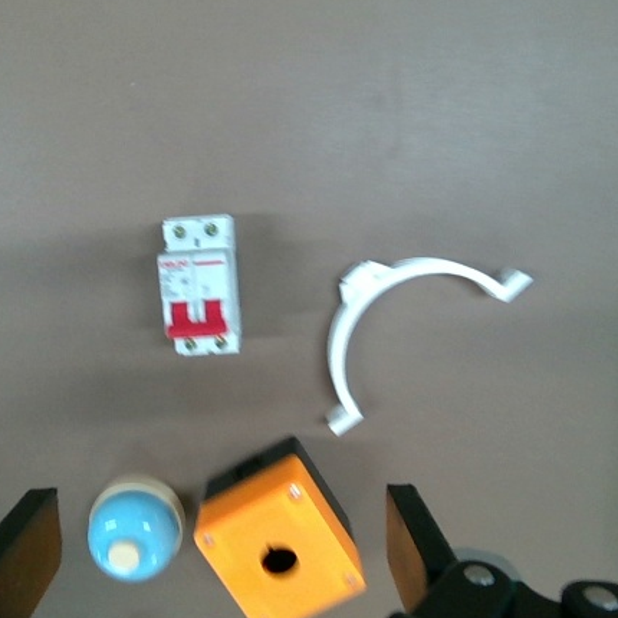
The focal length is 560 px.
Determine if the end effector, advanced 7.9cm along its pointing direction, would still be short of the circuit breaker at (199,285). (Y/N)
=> Y.
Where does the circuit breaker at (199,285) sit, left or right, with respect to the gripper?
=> left
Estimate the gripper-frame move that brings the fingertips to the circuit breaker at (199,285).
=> Left 2.0cm, up 4.9cm, forward 13.6cm.
